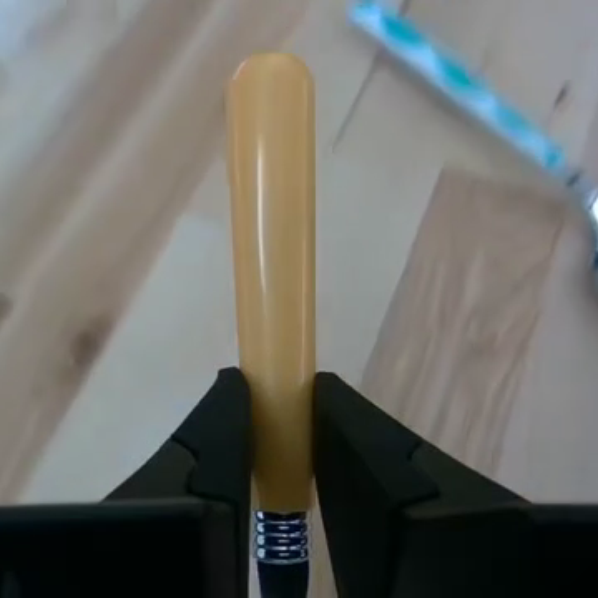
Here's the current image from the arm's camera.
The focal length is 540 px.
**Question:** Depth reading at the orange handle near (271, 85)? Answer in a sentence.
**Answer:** The orange handle near (271, 85) lies at roughly 0.094 m from the camera.

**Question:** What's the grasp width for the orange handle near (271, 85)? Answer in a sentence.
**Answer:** The physical width of the orange handle near (271, 85) comes out to 0.014 m.

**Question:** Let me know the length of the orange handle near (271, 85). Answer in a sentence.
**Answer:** The real-world length of the orange handle near (271, 85) comes to approximately 0.081 m.

